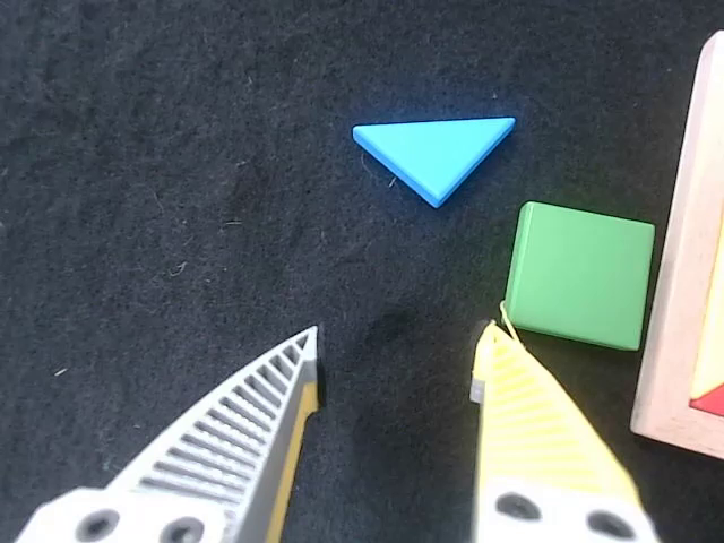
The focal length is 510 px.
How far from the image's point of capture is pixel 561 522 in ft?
0.237

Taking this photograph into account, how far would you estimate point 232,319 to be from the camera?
0.155m

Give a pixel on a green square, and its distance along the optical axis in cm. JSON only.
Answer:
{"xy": [577, 273], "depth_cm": 13.9}

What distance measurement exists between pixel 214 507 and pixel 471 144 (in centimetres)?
11.8

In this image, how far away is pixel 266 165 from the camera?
16.2 cm

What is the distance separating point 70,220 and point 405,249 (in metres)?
0.106

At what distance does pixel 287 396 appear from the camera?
102 millimetres

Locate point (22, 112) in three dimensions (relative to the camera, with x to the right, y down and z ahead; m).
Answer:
(-0.109, -0.051, 0.171)

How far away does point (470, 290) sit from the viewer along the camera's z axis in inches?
5.94

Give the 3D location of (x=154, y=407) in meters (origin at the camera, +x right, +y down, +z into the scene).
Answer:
(-0.058, 0.042, 0.152)

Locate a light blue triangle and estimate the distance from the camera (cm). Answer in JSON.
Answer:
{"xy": [436, 153], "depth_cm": 15.1}

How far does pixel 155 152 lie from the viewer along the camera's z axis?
0.543ft

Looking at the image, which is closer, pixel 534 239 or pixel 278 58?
pixel 534 239

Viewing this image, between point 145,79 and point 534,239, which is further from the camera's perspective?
point 145,79

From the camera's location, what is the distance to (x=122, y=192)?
164 millimetres

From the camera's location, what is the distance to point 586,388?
0.145 metres

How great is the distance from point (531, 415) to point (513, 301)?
46 millimetres

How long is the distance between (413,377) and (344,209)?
0.054 metres

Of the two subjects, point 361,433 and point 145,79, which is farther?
point 145,79
